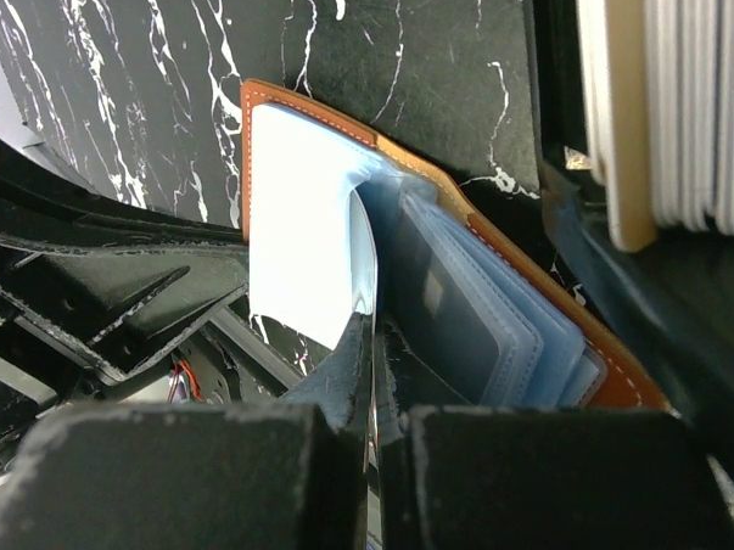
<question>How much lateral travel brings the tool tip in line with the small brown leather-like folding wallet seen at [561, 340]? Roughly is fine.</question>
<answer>Should be 0.04 metres to the right.</answer>
